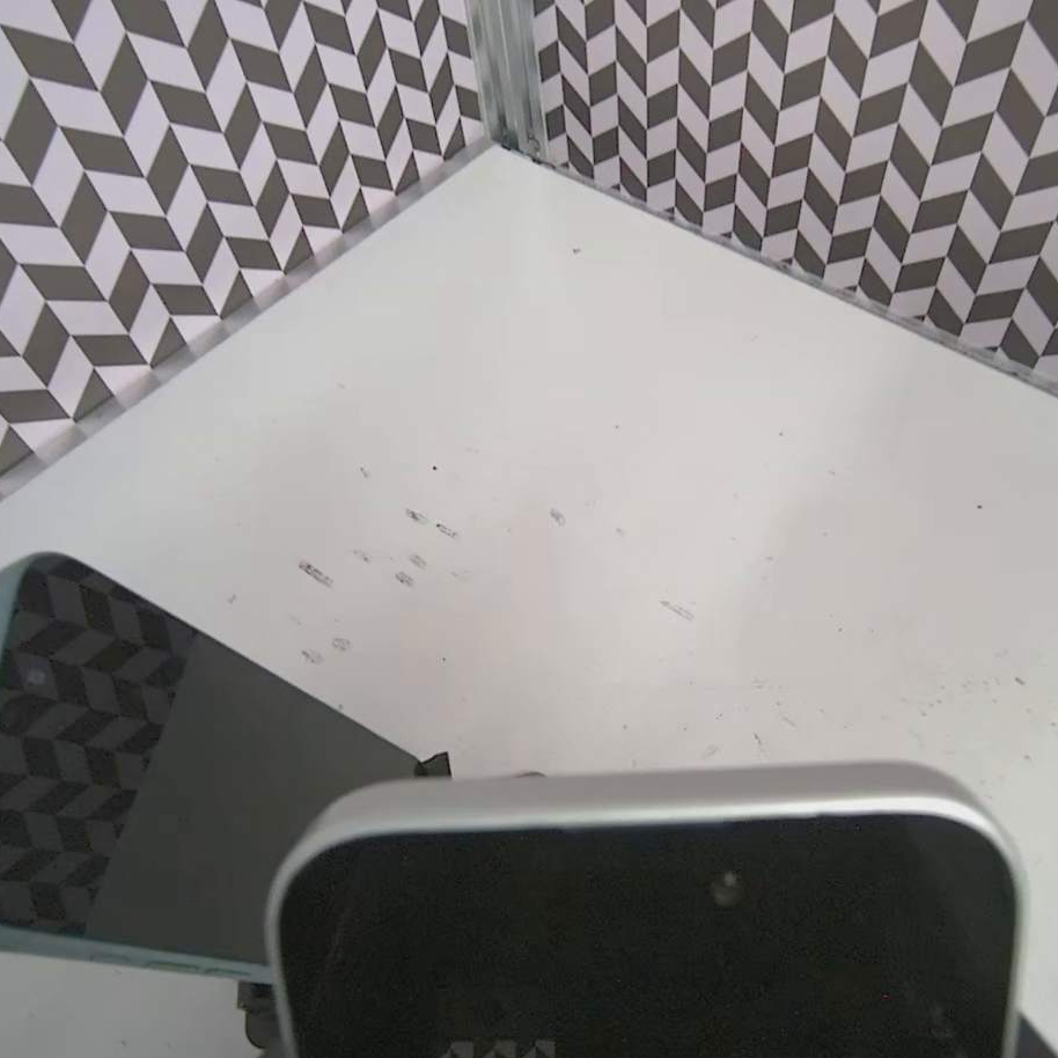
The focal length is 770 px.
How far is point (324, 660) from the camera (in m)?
0.34
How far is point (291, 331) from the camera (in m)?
0.44
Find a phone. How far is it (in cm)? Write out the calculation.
Location: (142, 766)
Edge pixels: (41, 953), (221, 644)
Size in pixels = sqrt((221 - 41)^2 + (953 - 644)^2) = 358 px
Physical size ≈ 7.7 cm
Depth = focal length * physical size / size in pixels = 770 * 7.7 / 358 = 16.6 cm
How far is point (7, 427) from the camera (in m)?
0.41
